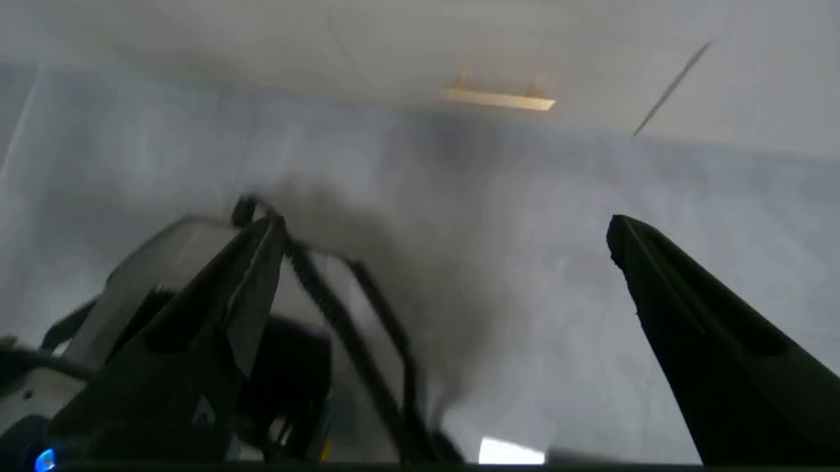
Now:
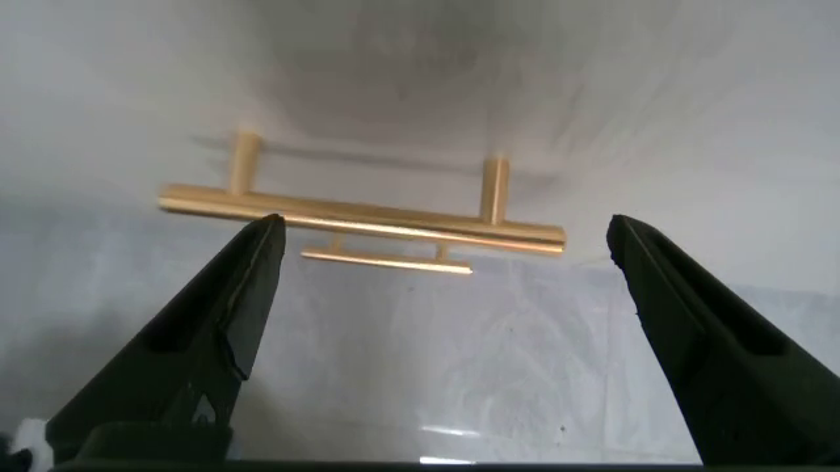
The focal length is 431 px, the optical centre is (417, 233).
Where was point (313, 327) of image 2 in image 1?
[430, 196]
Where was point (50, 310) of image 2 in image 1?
[255, 177]
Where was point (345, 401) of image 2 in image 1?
[450, 250]
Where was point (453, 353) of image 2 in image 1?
[536, 221]
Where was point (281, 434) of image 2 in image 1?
[402, 269]
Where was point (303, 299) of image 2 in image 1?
[424, 177]
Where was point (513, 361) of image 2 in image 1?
[585, 231]
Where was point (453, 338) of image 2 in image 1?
[536, 211]
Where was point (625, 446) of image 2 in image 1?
hidden
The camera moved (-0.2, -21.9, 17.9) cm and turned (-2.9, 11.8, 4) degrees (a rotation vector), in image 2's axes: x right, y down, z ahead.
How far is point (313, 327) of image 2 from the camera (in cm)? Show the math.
Match in image 1: (430, 196)
Lens distortion: small
Without the rotation = (430, 196) rotated by (2.9, -11.8, -4) degrees = (337, 175)
Shift in y = 175 − 327 = -152 px
Pixels from centre = 175 − 233 = -58 px
Depth = (focal length × move down − pixels from centre × move ahead) / shift = (431 × (-21.9) − (-58) × 17.9) / (-152) = (-9438.9 − (-1038.2)) / (-152) = -8400.7 / (-152) = 55.3 cm
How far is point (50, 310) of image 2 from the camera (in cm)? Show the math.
Match in image 1: (255, 177)
Lens distortion: small
Without the rotation = (255, 177) rotated by (2.9, -11.8, -4) degrees = (137, 163)
Shift in y = 163 − 310 = -147 px
Pixels from centre = 163 − 233 = -70 px
Depth = (focal length × move down − pixels from centre × move ahead) / shift = (431 × (-21.9) − (-70) × 17.9) / (-147) = (-9438.9 − (-1253)) / (-147) = -8185.9 / (-147) = 55.7 cm
